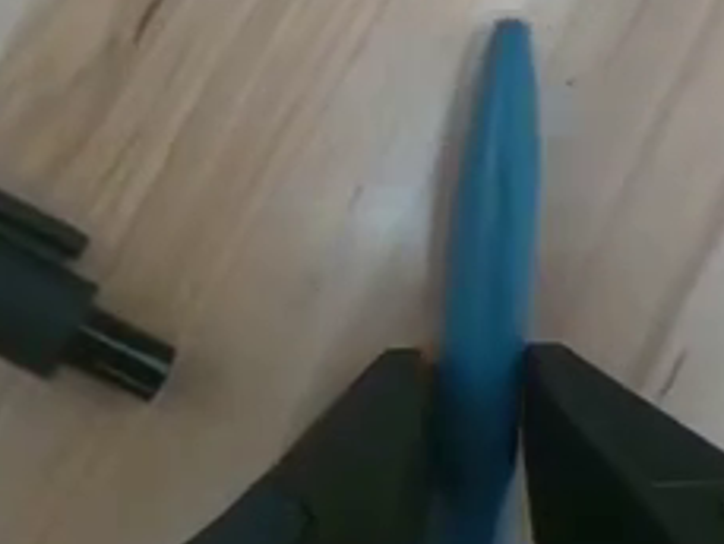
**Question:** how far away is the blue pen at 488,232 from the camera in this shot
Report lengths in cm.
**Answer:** about 10.8 cm

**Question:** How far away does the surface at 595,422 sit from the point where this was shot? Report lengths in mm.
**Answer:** about 85 mm

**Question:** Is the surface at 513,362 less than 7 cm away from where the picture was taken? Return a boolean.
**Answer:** false

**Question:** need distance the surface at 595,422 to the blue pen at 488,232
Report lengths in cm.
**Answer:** about 2.9 cm

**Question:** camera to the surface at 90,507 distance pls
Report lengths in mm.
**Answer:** about 105 mm

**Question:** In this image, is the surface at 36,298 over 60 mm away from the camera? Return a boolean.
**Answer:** true

